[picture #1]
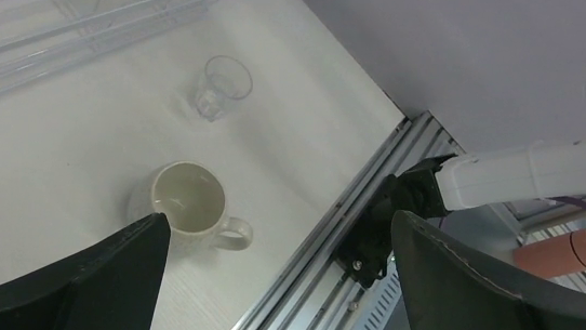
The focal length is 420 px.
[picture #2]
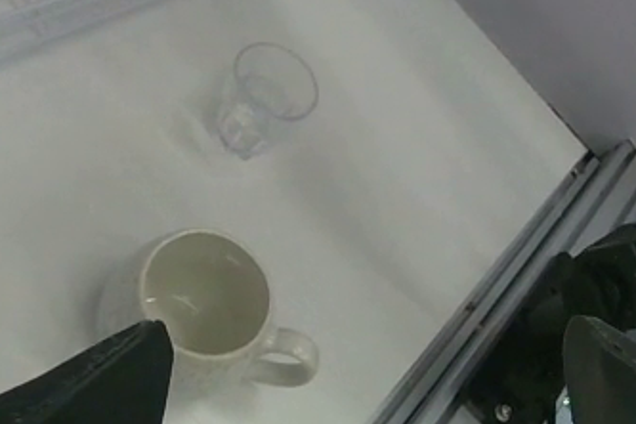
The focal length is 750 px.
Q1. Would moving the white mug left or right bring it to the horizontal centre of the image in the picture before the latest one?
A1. Right

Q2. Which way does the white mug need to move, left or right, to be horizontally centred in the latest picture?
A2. Right

